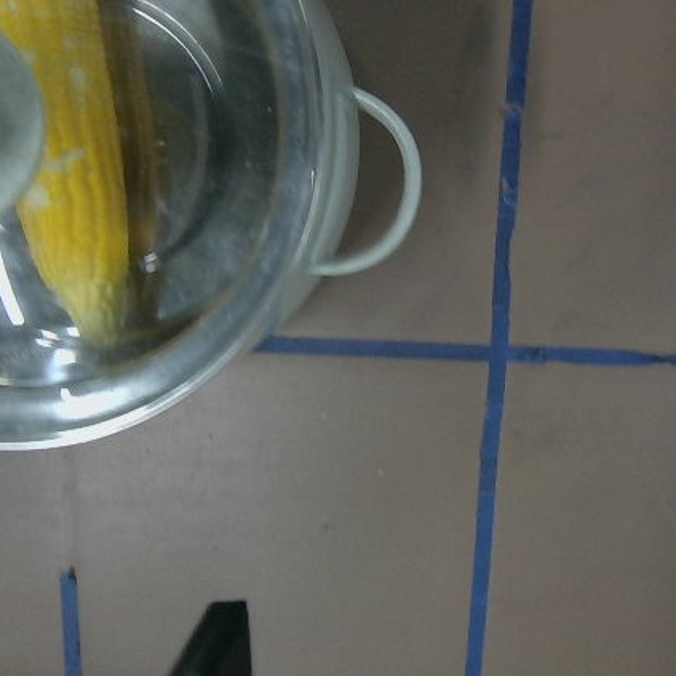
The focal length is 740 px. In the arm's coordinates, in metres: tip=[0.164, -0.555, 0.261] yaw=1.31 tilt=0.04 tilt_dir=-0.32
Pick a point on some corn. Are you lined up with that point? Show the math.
Corn: pixel (40, 2)
Where the gripper would land: (439, 384)
Gap right in the picture ≈ -0.158 m
Gap up in the picture ≈ 0.177 m
Picture right, in the arm's axes = (cos(yaw), sin(yaw)) = (cos(1.31), sin(1.31)) = (0.258, 0.966)
Picture up, in the arm's axes = (-sin(yaw), cos(yaw)) = (-0.966, 0.258)
Move = gap right × picture right + gap up × picture up = -0.158 × (0.258, 0.966) + 0.177 × (-0.966, 0.258) = (-0.212, -0.107) m
Goal = tip + move = (0.164, -0.555) + (-0.212, -0.107) = (-0.048, -0.662) m
Length of the move = √((-0.212)² + (-0.107)²) = 0.237 m
Lined up (within 0.02 m)? 0.237 ≥ 0.02, so no
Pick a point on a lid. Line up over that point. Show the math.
Lid: pixel (112, 117)
Where the gripper would land: (439, 384)
Gap right in the picture ≈ -0.143 m
Gap up in the picture ≈ 0.137 m
Picture right, in the arm's axes = (cos(yaw), sin(yaw)) = (cos(1.31), sin(1.31)) = (0.258, 0.966)
Picture up, in the arm's axes = (-sin(yaw), cos(yaw)) = (-0.966, 0.258)
Move = gap right × picture right + gap up × picture up = -0.143 × (0.258, 0.966) + 0.137 × (-0.966, 0.258) = (-0.169, -0.103) m
Goal = tip + move = (0.164, -0.555) + (-0.169, -0.103) = (-0.005, -0.658) m
Length of the move = √((-0.169)² + (-0.103)²) = 0.198 m
Lined up to begin with (within 0.02 m)? 0.198 ≥ 0.02, so no
